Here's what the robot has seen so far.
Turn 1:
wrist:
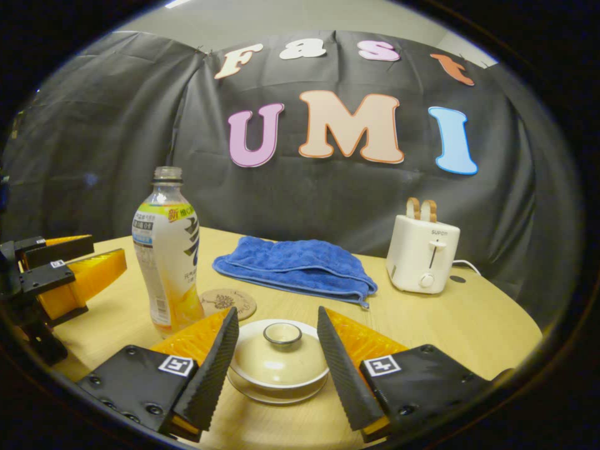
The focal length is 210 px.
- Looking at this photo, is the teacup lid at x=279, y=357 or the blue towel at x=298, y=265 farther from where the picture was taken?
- That would be the blue towel.
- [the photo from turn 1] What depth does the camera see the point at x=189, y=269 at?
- 15.2 centimetres or so.
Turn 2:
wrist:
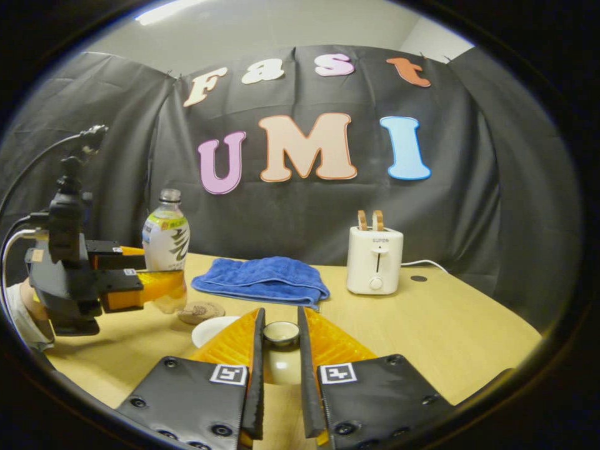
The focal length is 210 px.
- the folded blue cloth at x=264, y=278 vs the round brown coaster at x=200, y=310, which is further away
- The folded blue cloth, by depth.
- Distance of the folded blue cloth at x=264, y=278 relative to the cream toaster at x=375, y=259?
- Just about 26.2 centimetres.
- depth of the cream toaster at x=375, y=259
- Roughly 42.9 centimetres.
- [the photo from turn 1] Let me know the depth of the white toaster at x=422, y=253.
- I'd say 35.0 centimetres.
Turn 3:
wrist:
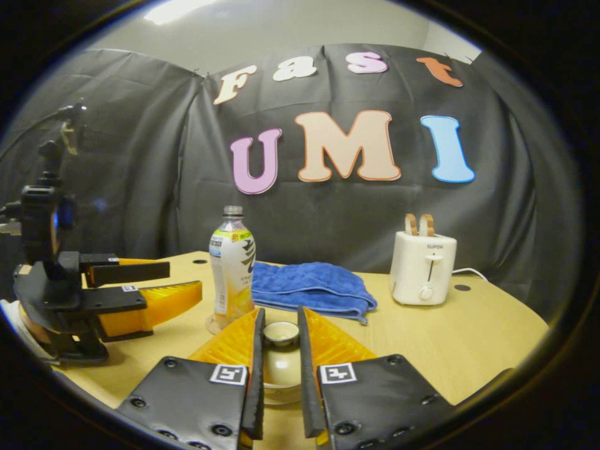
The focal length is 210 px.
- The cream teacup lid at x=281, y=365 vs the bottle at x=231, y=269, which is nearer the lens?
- Going with the cream teacup lid.
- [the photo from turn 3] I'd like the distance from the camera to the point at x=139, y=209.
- Roughly 75.2 centimetres.
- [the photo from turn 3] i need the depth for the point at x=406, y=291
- 36.9 centimetres, roughly.
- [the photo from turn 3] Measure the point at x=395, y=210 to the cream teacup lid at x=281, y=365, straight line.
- About 68.8 centimetres apart.
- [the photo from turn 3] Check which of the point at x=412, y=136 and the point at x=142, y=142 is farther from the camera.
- The point at x=142, y=142 is deeper.
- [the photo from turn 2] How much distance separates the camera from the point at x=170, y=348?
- 19.3 centimetres, roughly.
